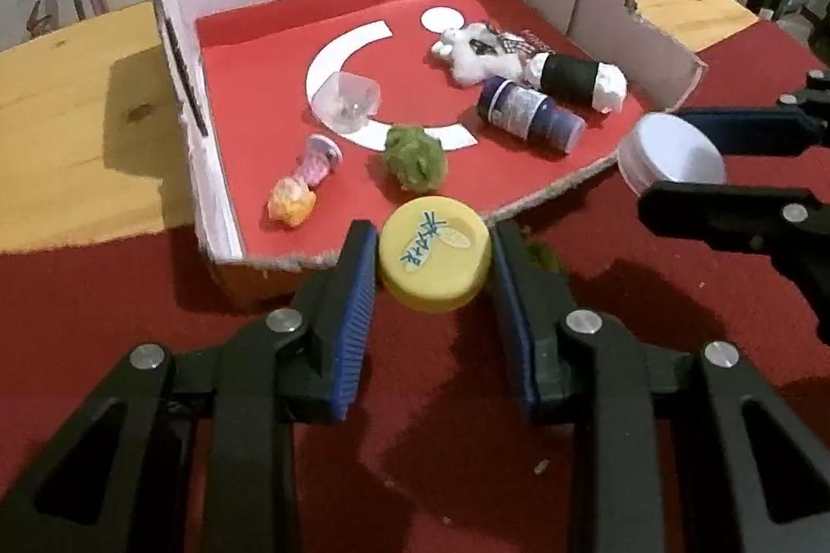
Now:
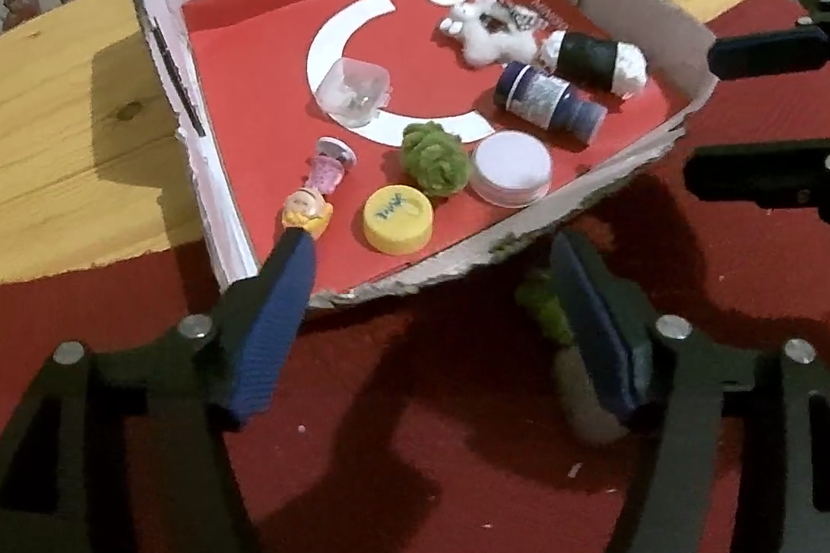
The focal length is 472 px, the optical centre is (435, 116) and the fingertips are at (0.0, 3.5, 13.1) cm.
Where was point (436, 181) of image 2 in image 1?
[413, 175]
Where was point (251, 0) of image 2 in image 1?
[260, 20]
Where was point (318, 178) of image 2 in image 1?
[305, 171]
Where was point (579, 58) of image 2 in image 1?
[560, 76]
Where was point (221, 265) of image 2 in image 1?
[209, 244]
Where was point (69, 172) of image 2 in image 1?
[78, 161]
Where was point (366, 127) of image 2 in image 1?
[355, 134]
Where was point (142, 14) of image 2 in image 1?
[159, 13]
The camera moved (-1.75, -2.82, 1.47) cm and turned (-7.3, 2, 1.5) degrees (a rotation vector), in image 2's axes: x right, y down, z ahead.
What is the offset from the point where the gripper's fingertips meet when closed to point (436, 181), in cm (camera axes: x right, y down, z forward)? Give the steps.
In image 1: (413, 175)
Lens distortion: small
Without the rotation = (413, 175) rotated by (7.3, -2, -1.5) degrees = (397, 115)
Shift in y = 115 - 181 = -66 px
Pixels from centre = 115 - 116 = -1 px
Depth = (focal length × move down - pixels from centre × move ahead) / shift = (472 × (-2.82) - (-1) × 1.47) / (-66) = (-1331.04 - (-1.47)) / (-66) = -1329.57 / (-66) = 20.1 cm
Right of the camera = (x - centre x) × depth / focal length = (436 - 435) × 20.1 / 472 = 0.0 cm
Down from the camera = (y - centre y) × depth / focal length = (181 - 116) × 20.1 / 472 = 2.8 cm
Offset = (right, down, depth) - fingertips = (0.0, 2.8, 20.1) - (0.0, 3.5, 13.1) = (0.0, -0.7, 7.0) cm
Is that point where the fingertips would close? no
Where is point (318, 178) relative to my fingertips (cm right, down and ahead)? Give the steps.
In image 1: (305, 171)
Lens distortion: small
Without the rotation = (305, 171) rotated by (7.3, -2, -1.5) degrees = (289, 114)
Shift in y = 114 - 178 = -64 px
Pixels from centre = 114 - 116 = -2 px
Depth = (focal length × move down - pixels from centre × move ahead) / shift = (472 × (-2.82) - (-2) × 1.47) / (-64) = (-1331.04 - (-2.94)) / (-64) = -1328.1 / (-64) = 20.8 cm
Right of the camera ≈ -5.3 cm
Down from the camera ≈ 2.8 cm
Offset = (right, down, depth) - fingertips = (-5.3, 2.8, 20.8) - (0.0, 3.5, 13.1) = (-5.3, -0.7, 7.7) cm
Is that point where the fingertips would close? no
